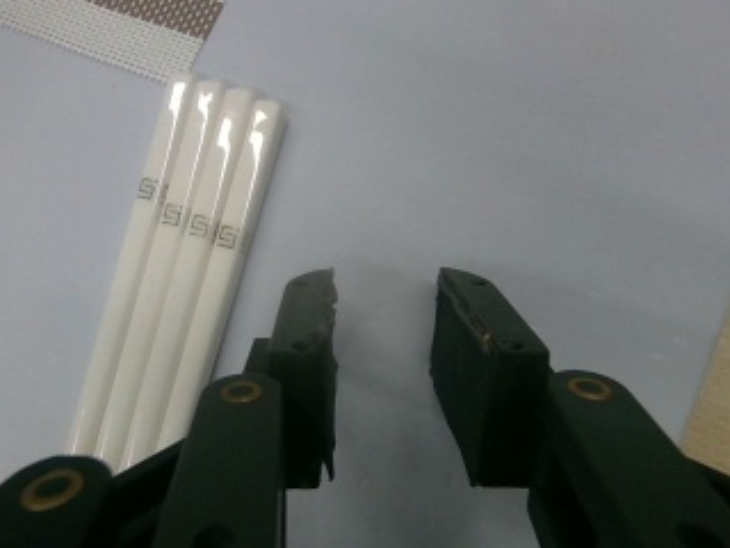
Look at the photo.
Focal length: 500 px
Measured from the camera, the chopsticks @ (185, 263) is 4.3 in away.
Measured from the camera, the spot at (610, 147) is 4.5 in away.
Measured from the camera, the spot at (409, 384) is 4.3 in away.
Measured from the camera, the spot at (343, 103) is 4.8 in away.
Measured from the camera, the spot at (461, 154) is 4.6 in away.
